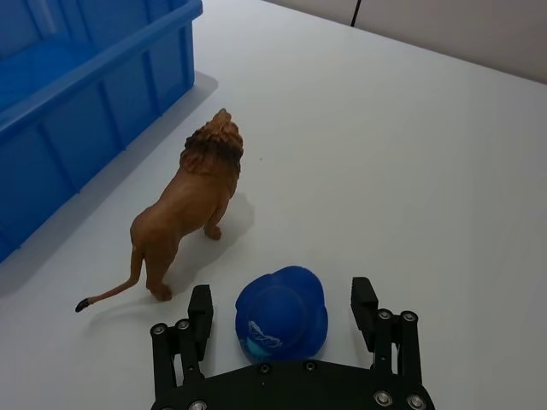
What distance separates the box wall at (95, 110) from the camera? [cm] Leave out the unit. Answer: 20.6
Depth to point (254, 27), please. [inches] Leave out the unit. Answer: 16.1
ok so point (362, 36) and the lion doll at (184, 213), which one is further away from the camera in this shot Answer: point (362, 36)
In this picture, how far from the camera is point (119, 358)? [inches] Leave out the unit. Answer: 6.4
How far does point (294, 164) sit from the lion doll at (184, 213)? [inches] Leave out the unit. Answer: 4.8
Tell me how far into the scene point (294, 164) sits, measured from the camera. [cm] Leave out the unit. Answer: 26.4
